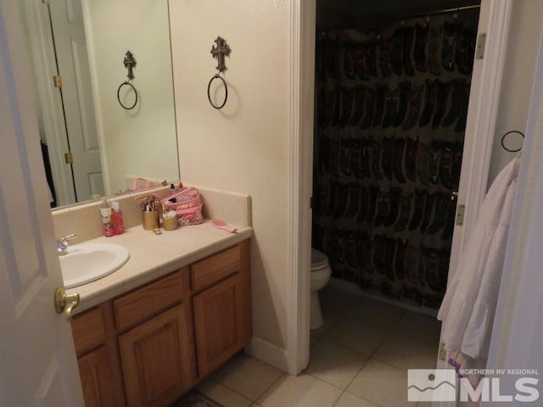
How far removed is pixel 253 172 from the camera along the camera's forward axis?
1.91 meters

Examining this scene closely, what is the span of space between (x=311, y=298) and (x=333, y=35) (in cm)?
183

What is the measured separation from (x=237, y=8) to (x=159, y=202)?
1063 mm

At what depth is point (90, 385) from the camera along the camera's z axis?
4.49ft

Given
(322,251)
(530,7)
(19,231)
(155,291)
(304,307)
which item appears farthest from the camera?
(322,251)

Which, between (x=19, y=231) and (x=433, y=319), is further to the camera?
(x=433, y=319)

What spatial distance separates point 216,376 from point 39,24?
1924mm

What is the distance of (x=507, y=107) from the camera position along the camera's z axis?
50.3 inches

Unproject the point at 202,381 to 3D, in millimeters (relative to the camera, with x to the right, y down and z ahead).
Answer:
(-374, 966, 1983)

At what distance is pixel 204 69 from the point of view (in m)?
1.93

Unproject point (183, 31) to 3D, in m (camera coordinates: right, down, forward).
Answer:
(-0.47, -0.92, 1.95)

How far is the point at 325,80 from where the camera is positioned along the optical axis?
266 centimetres

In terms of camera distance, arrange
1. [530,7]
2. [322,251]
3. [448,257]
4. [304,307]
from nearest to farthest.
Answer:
1. [530,7]
2. [304,307]
3. [448,257]
4. [322,251]

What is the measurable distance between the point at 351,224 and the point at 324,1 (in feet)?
5.60

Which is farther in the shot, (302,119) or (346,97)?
(346,97)

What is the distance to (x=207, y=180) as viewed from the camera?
210 cm

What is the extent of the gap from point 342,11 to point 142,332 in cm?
276

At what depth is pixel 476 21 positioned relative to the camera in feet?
6.89

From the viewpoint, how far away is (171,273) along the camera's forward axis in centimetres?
160

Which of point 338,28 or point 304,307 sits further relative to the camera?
point 338,28

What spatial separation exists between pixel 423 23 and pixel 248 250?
1.74m

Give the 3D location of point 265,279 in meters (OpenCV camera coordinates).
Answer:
(-0.04, 0.42, 2.03)

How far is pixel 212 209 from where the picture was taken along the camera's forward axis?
2.10 metres
